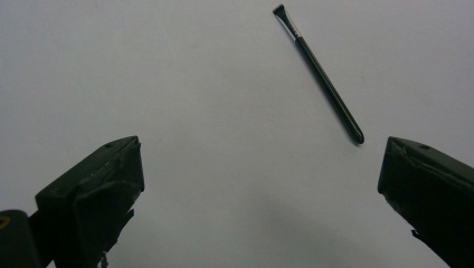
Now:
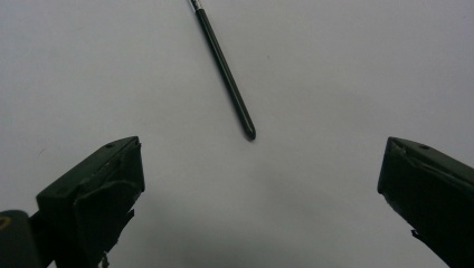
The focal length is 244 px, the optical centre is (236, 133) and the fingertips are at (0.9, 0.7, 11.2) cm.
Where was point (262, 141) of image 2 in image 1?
[368, 145]
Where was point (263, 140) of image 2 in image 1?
[369, 145]
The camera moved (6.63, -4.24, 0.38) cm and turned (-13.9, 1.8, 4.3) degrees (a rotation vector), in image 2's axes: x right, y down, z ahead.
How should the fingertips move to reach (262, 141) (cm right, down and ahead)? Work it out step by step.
Same point in image 1: (368, 145)
Lens distortion: small
With the camera's turn undone = (368, 145) rotated by (13.9, -1.8, -4.3) degrees = (359, 76)
Disparity in x = 359 - 262 = 97 px
Pixels from centre = 359 - 236 = 123 px
Depth = (focal length × move right - pixels from centre × move ahead) / disparity = (244 × 6.63 - 123 × 0.38) / 97 = (1617.72 - 46.74) / 97 = 1570.98 / 97 = 16.2 cm
Right of the camera = (x - centre x) × depth / focal length = (262 - 236) × 16.2 / 244 = 1.7 cm
Down from the camera = (y - centre y) × depth / focal length = (141 - 133) × 16.2 / 244 = 0.5 cm
Offset = (right, down, depth) - fingertips = (1.7, 0.5, 16.2) - (0.9, 0.7, 11.2) = (0.8, -0.2, 5.0) cm
Between the fingers? no
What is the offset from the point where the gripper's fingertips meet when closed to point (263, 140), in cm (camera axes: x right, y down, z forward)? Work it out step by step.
Same point in image 1: (369, 145)
Lens distortion: small
With the camera's turn undone = (369, 145) rotated by (13.9, -1.8, -4.3) degrees = (360, 76)
Disparity in x = 360 - 263 = 97 px
Pixels from centre = 360 - 236 = 124 px
Depth = (focal length × move right - pixels from centre × move ahead) / disparity = (244 × 6.63 - 124 × 0.38) / 97 = (1617.72 - 47.12) / 97 = 1570.6 / 97 = 16.2 cm
Right of the camera = (x - centre x) × depth / focal length = (263 - 236) × 16.2 / 244 = 1.8 cm
Down from the camera = (y - centre y) × depth / focal length = (140 - 133) × 16.2 / 244 = 0.5 cm
Offset = (right, down, depth) - fingertips = (1.8, 0.5, 16.2) - (0.9, 0.7, 11.2) = (0.9, -0.2, 5.0) cm
Between the fingers? no
